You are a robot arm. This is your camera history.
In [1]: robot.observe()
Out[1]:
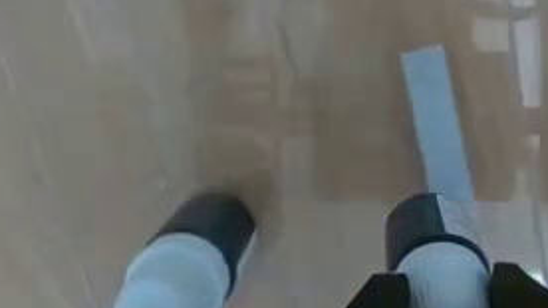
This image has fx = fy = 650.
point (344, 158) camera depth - 147 mm.
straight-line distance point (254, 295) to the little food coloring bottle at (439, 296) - 75 mm.
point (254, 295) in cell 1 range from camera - 160 mm.
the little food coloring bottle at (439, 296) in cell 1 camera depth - 92 mm.
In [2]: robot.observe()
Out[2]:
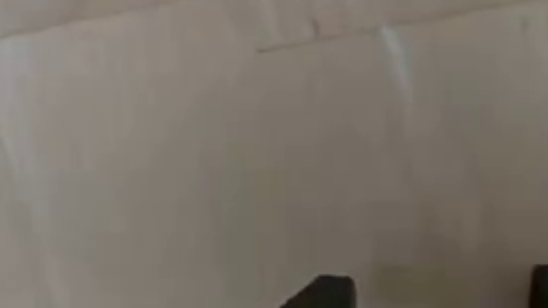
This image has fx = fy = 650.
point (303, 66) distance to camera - 96 mm.
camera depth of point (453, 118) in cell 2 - 92 mm.
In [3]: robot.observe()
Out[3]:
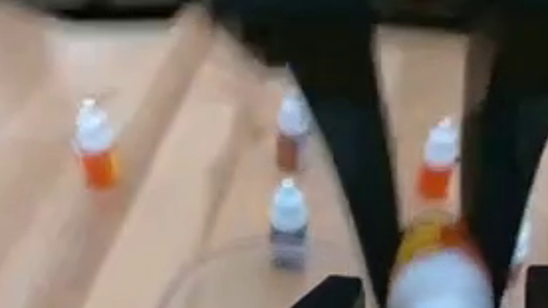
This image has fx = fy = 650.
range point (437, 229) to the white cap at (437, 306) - 27 mm.
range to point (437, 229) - 133 mm.
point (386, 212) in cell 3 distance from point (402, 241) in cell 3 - 8 mm.
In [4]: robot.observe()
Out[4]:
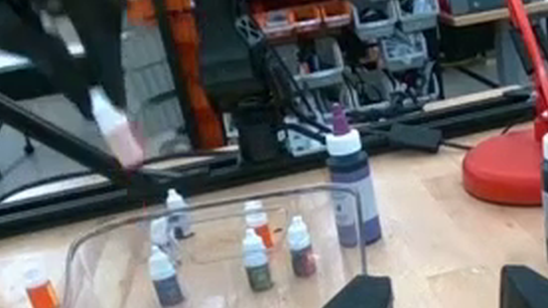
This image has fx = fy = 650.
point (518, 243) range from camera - 485 mm.
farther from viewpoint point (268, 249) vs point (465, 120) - Point (465, 120).
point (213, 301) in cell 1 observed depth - 135 mm.
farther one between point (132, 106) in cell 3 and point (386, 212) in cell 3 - Point (132, 106) in cell 3.
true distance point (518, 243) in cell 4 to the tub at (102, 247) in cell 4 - 419 mm.
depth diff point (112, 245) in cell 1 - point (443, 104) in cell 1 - 23 mm.
